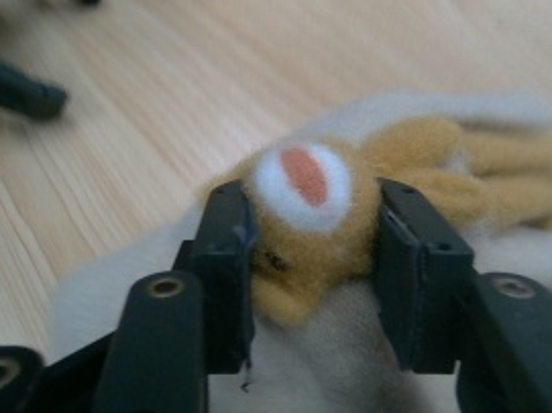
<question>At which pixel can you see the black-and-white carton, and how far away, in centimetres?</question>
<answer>black-and-white carton not visible</answer>
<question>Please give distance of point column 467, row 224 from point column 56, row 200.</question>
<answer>17.6 centimetres</answer>
